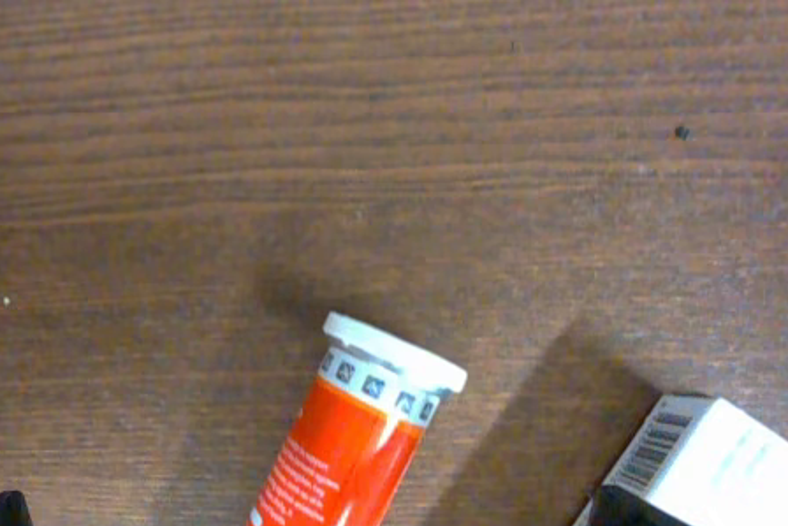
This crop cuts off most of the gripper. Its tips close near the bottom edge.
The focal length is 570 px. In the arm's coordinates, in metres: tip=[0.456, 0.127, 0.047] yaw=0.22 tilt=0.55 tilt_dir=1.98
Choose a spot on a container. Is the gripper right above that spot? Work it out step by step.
Container: pixel (386, 380)
Where the gripper would land: (324, 487)
Offset right in the picture ≈ 0.013 m
Offset up in the picture ≈ 0.023 m
Picture right, in the arm's axes = (cos(yaw), sin(yaw)) = (cos(0.22), sin(0.22)) = (0.976, 0.218)
Picture up, in the arm's axes = (-sin(yaw), cos(yaw)) = (-0.218, 0.976)
Move = offset right × picture right + offset up × picture up = 0.013 × (0.976, 0.218) + 0.023 × (-0.218, 0.976) = (0.008, 0.025) m
Goal = tip + move = (0.456, 0.127) + (0.008, 0.025) = (0.464, 0.152) m
Length of the move = √(0.008² + 0.025²) = 0.026 m
Lined up (within 0.02 m)? 0.026 ≥ 0.02, so no
